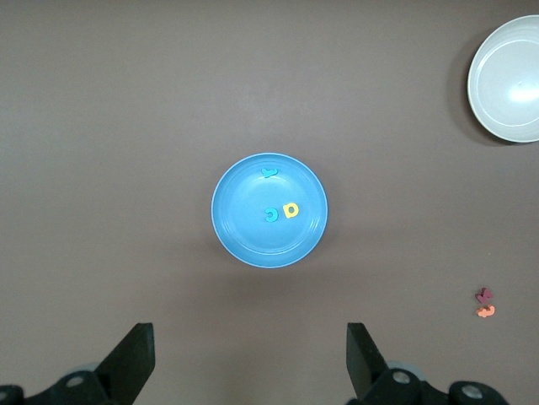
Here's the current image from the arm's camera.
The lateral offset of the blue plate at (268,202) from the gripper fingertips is 3 mm right.
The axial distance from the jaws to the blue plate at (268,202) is 410 mm.
